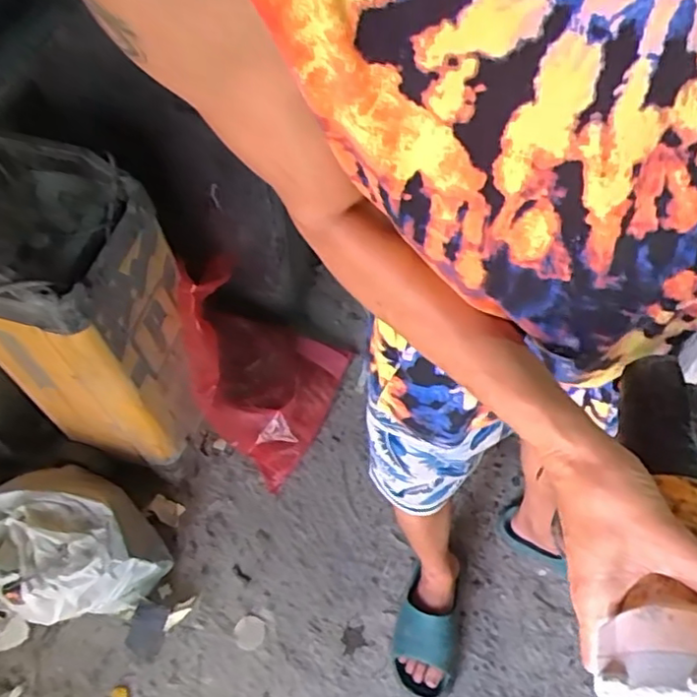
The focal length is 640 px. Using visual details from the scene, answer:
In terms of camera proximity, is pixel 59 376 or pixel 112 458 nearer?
pixel 59 376

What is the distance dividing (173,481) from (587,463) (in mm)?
1087

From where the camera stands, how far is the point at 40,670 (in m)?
1.065

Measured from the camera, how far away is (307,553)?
1.228 metres

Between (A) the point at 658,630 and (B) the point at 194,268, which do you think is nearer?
(A) the point at 658,630

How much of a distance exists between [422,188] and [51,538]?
96.1 cm

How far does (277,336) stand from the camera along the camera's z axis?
1371mm

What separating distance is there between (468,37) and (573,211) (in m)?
0.105

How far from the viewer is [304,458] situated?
1.336 meters

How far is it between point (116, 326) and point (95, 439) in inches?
12.67

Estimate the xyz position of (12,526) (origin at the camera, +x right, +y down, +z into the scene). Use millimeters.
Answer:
(-532, 281, 1013)

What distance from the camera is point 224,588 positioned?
1180 millimetres

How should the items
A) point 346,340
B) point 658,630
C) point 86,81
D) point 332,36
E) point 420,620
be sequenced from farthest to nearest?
1. point 346,340
2. point 420,620
3. point 86,81
4. point 658,630
5. point 332,36

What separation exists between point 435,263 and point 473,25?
0.141 metres

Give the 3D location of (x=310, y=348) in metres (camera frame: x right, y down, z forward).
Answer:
(-0.086, -0.001, 1.445)

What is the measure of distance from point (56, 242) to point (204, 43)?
789 millimetres

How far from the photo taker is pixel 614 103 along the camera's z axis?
0.257m

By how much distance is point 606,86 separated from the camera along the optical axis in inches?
9.87

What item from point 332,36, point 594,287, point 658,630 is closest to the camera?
point 332,36

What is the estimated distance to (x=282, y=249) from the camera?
1.382m

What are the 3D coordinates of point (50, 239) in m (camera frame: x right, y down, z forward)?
(-0.437, -0.160, 0.939)

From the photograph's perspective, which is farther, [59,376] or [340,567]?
[340,567]

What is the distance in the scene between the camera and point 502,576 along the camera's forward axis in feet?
3.923
